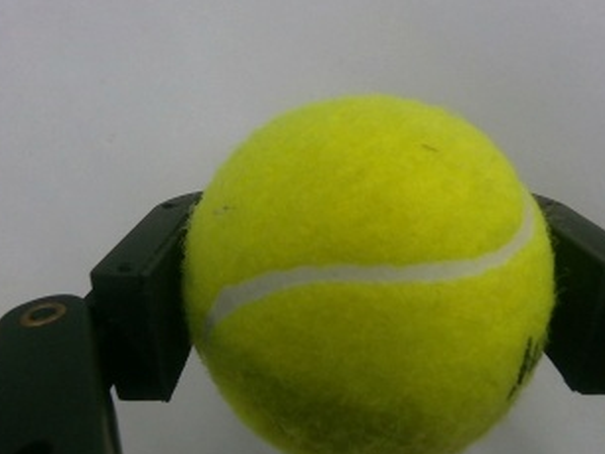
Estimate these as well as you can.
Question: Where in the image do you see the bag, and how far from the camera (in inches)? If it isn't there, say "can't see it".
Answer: can't see it

